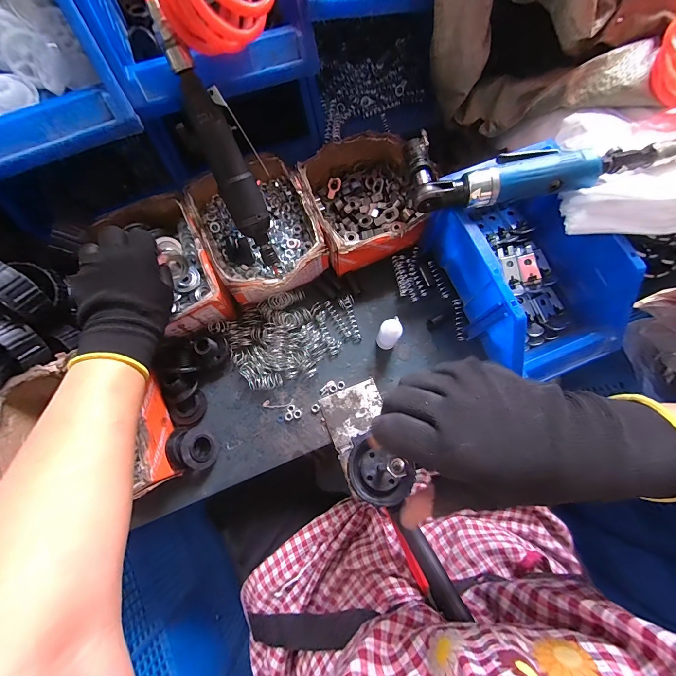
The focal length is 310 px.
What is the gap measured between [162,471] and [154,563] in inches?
17.21

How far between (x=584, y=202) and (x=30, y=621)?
1.705 feet

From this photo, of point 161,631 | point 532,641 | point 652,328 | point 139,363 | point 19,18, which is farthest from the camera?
point 161,631

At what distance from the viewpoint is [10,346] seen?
0.307m

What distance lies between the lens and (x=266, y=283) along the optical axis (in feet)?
1.172

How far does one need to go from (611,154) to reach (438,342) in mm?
253

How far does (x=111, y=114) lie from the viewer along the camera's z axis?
29.8cm

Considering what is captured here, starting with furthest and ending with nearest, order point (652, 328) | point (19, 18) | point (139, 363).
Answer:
1. point (652, 328)
2. point (19, 18)
3. point (139, 363)

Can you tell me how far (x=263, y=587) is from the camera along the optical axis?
40.7cm

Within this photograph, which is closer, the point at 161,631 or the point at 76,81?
the point at 76,81

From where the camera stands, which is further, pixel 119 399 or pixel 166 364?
pixel 166 364

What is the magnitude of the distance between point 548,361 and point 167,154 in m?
0.526

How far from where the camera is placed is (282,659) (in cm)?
37.0

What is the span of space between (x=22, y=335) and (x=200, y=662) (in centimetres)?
67.1

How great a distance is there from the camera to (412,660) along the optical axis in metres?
0.221

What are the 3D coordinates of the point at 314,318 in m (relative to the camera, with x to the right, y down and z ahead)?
(-0.030, -0.025, 0.414)

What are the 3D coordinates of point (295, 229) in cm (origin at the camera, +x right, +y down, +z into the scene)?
(-5.8, -14.9, 43.3)

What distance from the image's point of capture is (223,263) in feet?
1.344

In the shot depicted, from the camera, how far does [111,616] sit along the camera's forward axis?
18.4 cm

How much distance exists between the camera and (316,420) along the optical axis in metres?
0.387

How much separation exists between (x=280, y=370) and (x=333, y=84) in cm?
40.3

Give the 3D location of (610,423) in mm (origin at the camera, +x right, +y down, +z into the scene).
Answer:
(148, 47, 171)

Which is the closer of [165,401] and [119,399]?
[119,399]
